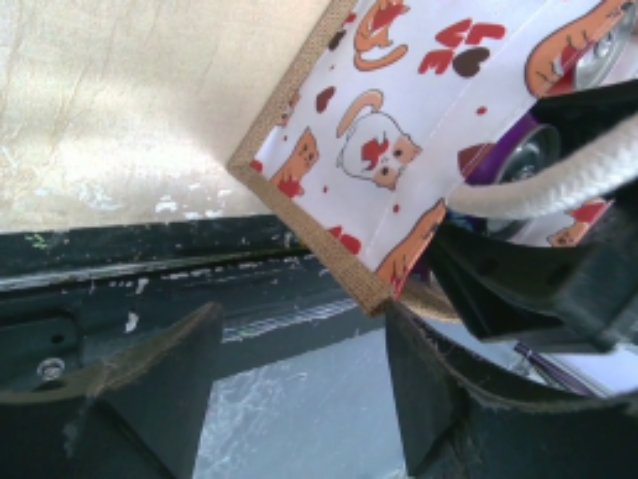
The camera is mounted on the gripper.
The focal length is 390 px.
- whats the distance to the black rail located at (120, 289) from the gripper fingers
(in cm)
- 15.1 cm
